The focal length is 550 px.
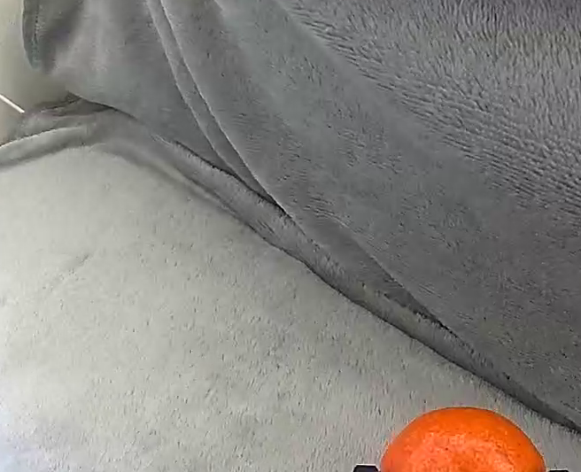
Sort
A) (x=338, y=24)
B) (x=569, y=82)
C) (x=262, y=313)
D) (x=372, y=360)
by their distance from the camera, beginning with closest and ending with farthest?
(x=569, y=82) → (x=338, y=24) → (x=372, y=360) → (x=262, y=313)

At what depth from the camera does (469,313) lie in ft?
0.596

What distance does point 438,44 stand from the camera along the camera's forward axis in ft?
0.402

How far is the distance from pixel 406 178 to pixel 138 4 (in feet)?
0.611

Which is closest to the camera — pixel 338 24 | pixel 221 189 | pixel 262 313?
pixel 338 24

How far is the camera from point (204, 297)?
0.243 meters

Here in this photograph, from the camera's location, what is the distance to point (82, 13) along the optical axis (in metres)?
0.299

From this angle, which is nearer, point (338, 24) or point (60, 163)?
point (338, 24)

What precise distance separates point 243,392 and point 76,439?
7.3cm

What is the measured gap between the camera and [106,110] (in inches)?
13.77

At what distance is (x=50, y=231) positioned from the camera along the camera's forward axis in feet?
0.952

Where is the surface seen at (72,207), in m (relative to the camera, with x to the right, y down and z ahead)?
(-0.129, -0.021, 0.302)

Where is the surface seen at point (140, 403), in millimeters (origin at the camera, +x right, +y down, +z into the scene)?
(-63, 63, 208)

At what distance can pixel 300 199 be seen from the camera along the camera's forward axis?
227 millimetres

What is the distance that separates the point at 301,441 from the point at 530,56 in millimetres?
148

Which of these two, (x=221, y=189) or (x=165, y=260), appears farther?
(x=221, y=189)

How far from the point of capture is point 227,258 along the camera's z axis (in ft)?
0.850

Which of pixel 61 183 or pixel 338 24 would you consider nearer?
pixel 338 24

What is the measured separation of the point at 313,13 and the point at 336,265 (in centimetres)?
12.5

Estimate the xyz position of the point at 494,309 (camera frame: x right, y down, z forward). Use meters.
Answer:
(0.067, 0.024, 0.171)

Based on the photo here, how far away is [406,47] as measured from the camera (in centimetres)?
13.0

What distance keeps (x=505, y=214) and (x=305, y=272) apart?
0.121 m

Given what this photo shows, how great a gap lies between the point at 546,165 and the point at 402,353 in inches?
4.54
